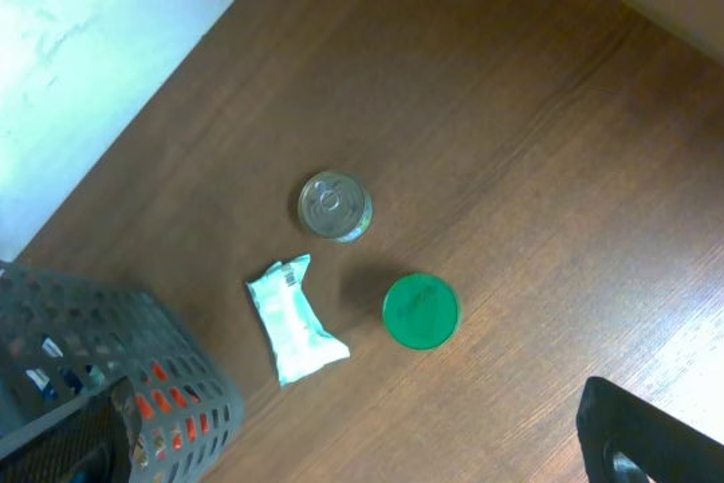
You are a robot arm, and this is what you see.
Suppose someone mistakenly exchanged the positions of the green-lidded jar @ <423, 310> and the pale mint packet @ <306, 348>. Would the green-lidded jar end up on the left or right of the pale mint packet @ <306, 348> from this camera's view? Answer in JSON.

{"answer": "left"}

If the gripper were directly over the pale mint packet @ <306, 348> but should be over the green-lidded jar, which way should it shift to correct the error, left or right? Answer in JSON.

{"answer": "right"}

